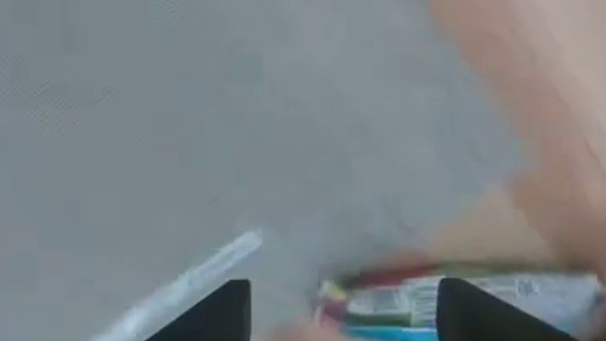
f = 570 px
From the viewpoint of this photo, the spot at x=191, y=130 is 0.22 m away.
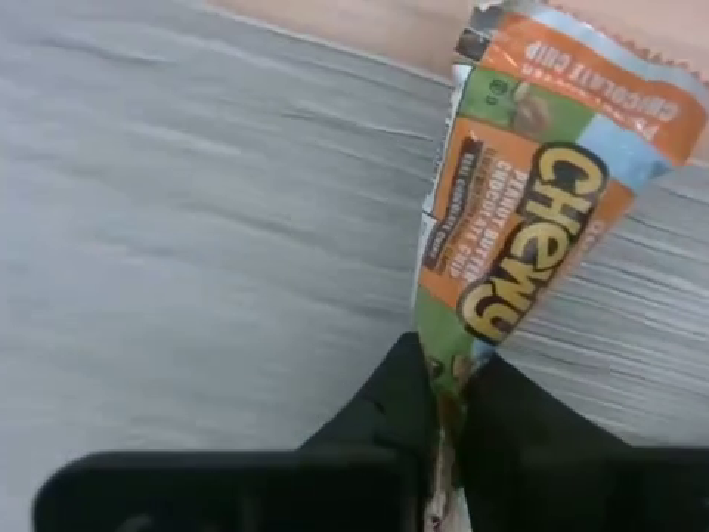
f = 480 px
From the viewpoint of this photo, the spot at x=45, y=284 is 0.13 m away.
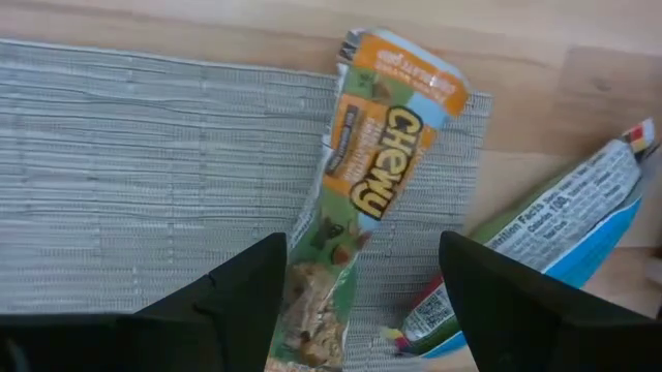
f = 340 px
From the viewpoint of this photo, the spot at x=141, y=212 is 0.14 m away.
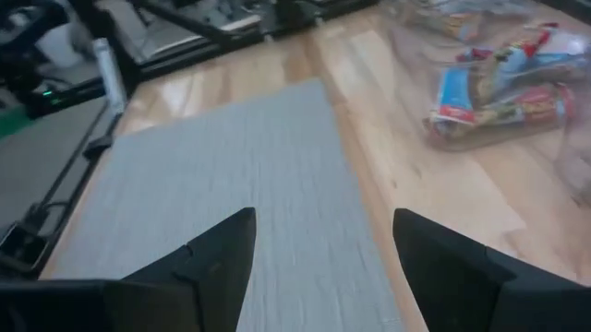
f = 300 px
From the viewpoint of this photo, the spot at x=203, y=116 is 0.49 m away.
